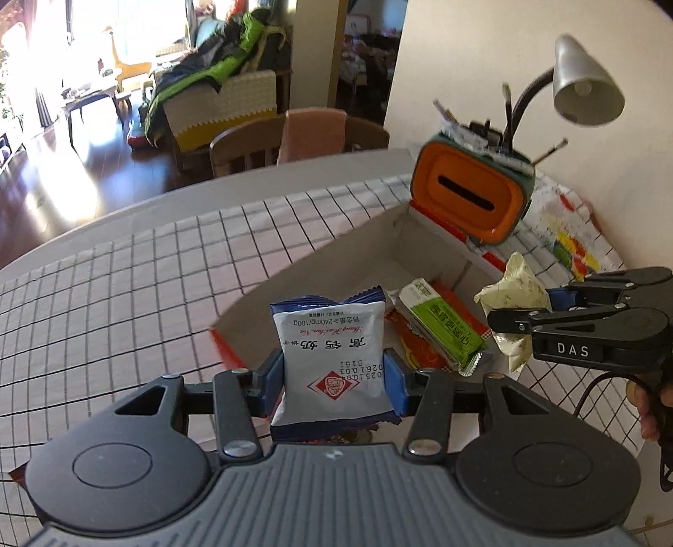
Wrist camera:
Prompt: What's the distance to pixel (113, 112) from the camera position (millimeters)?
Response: 2505 millimeters

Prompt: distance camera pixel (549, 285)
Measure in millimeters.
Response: 452 millimeters

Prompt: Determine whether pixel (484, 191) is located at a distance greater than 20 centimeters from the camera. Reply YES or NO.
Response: YES

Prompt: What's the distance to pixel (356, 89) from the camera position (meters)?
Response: 2.919 meters

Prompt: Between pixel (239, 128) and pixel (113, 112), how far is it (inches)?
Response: 129.5 inches

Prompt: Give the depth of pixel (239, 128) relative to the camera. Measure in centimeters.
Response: 63.9 centimeters

